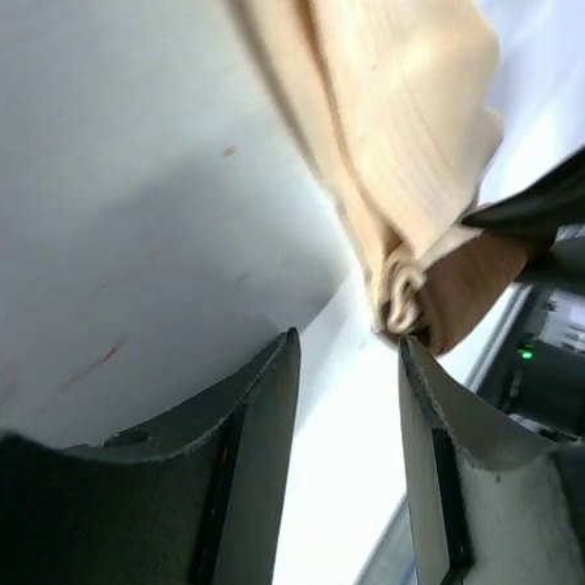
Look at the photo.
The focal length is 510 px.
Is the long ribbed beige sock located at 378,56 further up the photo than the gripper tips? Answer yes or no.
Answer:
yes
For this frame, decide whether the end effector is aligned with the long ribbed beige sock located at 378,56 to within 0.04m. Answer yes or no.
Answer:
no
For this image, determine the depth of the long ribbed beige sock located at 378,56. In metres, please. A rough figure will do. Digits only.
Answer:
0.14
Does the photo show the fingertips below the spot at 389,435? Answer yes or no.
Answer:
no
